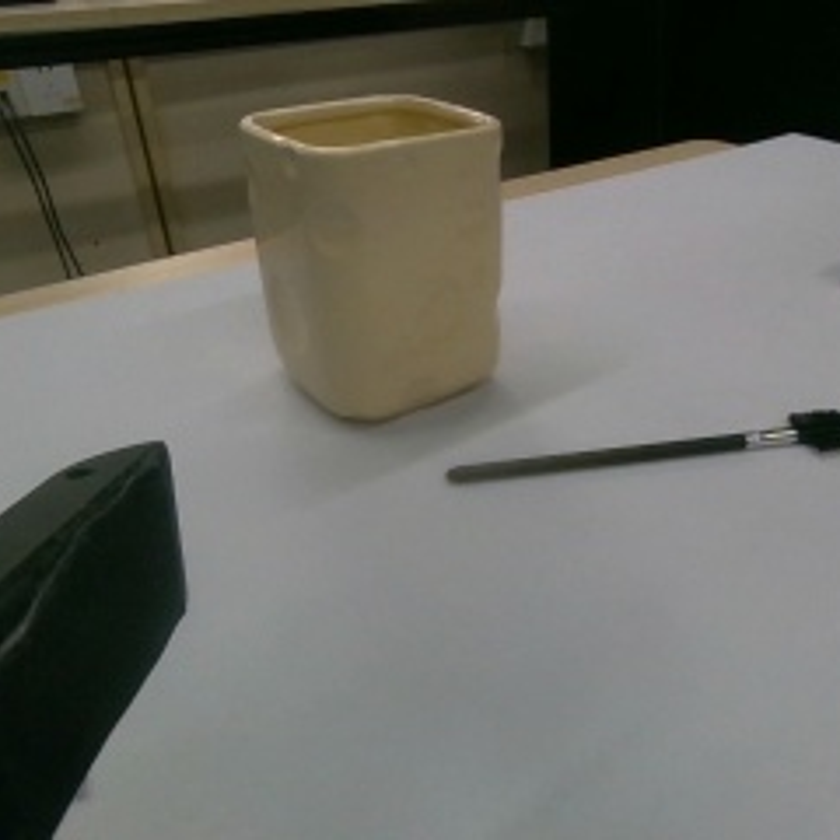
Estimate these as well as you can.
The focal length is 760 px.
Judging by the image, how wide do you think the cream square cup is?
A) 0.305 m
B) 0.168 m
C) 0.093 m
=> C
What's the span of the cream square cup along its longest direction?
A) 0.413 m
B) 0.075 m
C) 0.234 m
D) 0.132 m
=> D
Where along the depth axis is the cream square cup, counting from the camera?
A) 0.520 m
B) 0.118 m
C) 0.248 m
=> C
